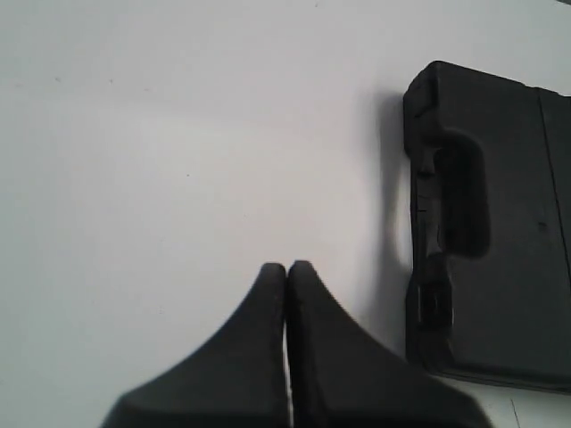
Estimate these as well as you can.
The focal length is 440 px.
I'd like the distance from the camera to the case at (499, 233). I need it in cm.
Approximately 34.7 centimetres
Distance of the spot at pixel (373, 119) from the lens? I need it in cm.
Approximately 44.0 centimetres
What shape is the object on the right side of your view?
It is a roughly rectangular box shape with rounded corners and a recess on one side.
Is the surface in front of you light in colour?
Yes, the surface is a pale, whitish colour.
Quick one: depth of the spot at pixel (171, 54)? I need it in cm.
Approximately 41.3 centimetres
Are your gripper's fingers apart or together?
Together
